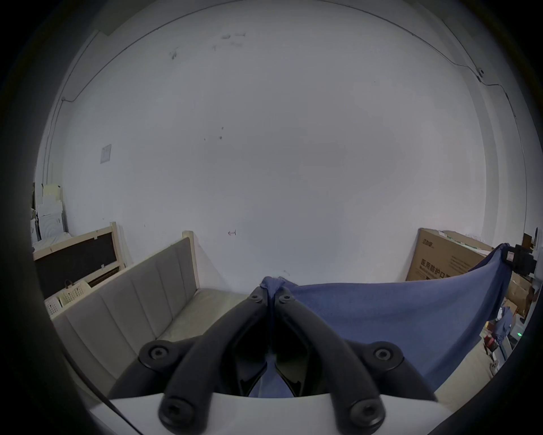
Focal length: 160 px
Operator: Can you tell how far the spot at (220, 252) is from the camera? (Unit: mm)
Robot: About 935 mm.
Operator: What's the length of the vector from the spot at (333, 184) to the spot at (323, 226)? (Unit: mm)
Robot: About 237 mm.
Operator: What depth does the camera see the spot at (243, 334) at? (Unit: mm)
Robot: About 61 mm.
